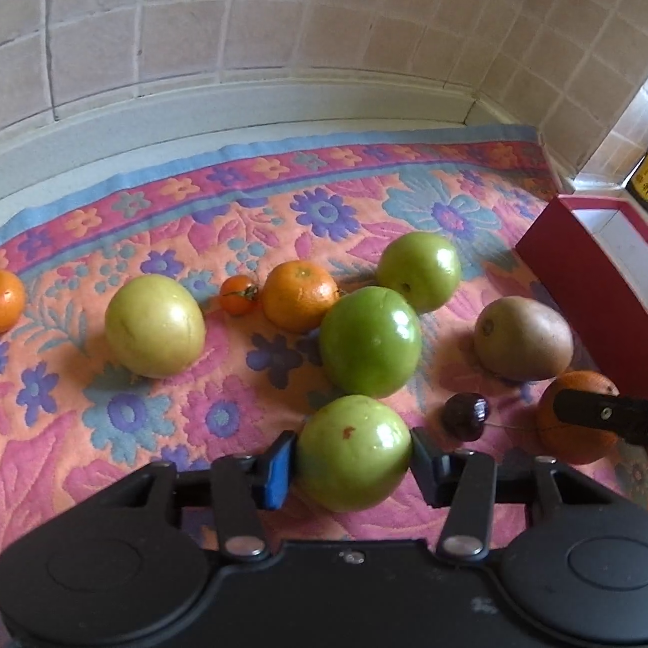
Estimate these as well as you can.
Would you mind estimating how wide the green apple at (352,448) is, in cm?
4.1 centimetres
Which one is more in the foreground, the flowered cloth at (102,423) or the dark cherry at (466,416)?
The flowered cloth
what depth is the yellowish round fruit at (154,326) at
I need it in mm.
140 millimetres
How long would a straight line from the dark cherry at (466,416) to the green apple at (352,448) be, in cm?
8.6 centimetres
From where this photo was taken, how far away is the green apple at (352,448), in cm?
12.4 centimetres
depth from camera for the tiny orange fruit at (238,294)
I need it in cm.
18.2 centimetres
